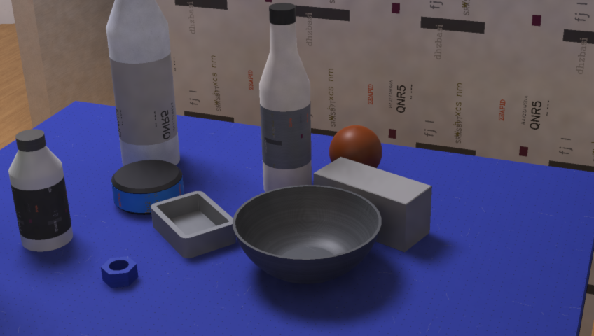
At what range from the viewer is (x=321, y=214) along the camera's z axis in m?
1.01

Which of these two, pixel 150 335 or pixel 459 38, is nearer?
pixel 150 335

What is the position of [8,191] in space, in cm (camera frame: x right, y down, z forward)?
(-36.2, 2.9, 113.9)

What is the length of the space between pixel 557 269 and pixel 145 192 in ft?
1.54

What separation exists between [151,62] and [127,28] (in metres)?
0.05

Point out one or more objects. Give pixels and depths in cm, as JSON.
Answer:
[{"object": "bottle", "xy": [39, 194], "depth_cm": 97.8}, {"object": "box", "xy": [389, 198], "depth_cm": 97.5}]

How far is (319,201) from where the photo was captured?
1.01 meters

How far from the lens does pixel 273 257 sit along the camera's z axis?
2.906 ft

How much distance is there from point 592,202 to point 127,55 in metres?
0.58

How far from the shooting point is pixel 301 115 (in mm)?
1064

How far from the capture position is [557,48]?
1375 millimetres

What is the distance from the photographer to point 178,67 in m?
1.64

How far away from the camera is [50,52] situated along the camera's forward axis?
2.99 m

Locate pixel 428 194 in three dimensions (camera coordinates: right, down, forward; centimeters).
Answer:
(14.4, 3.0, 99.7)

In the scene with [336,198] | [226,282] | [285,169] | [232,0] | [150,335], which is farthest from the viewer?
[232,0]

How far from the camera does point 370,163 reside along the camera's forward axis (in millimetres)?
1117

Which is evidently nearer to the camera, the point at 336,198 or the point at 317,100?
the point at 336,198

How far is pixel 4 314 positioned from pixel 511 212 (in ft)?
1.88
